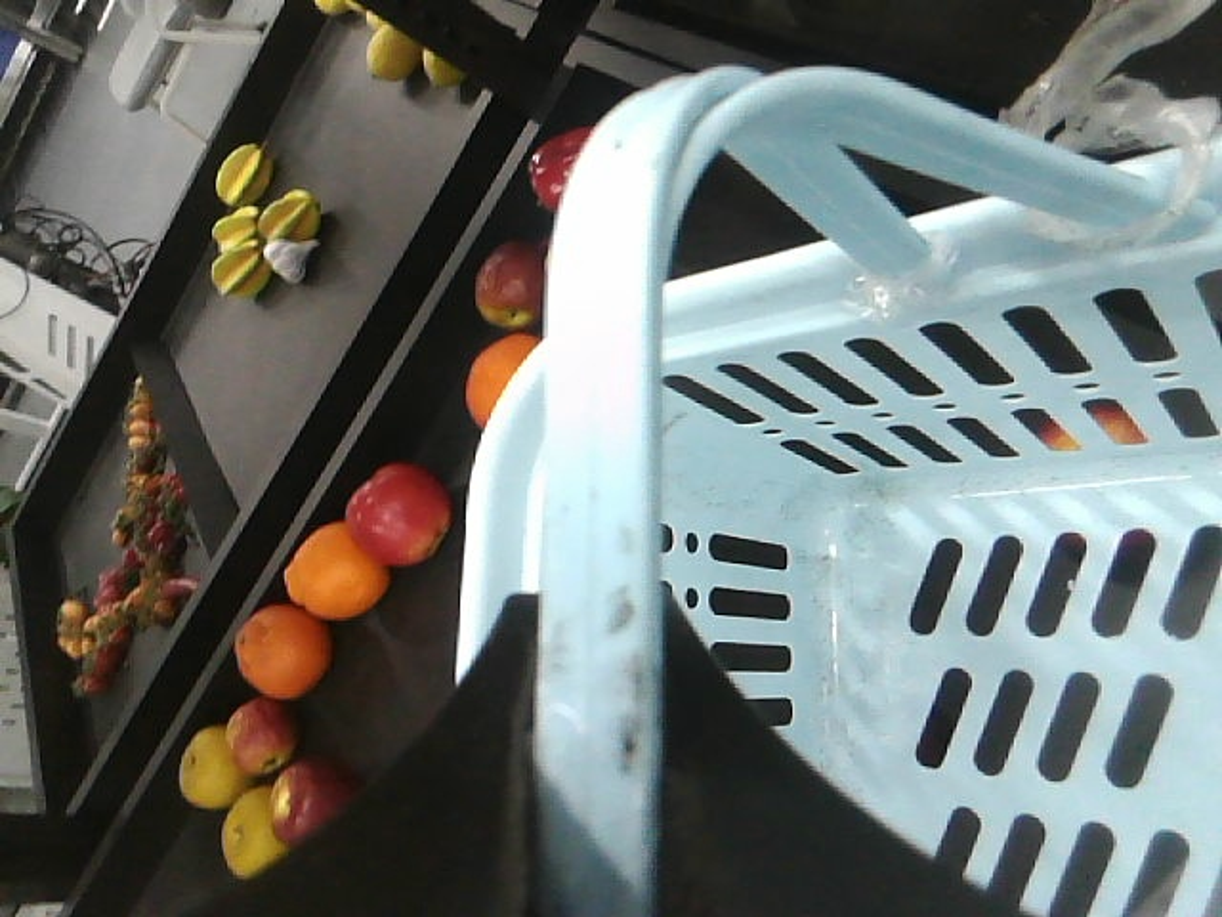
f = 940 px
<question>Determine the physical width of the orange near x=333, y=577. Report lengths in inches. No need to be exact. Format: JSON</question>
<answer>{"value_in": 3}</answer>
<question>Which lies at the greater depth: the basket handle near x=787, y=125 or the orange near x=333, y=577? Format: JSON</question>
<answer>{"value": "orange"}</answer>
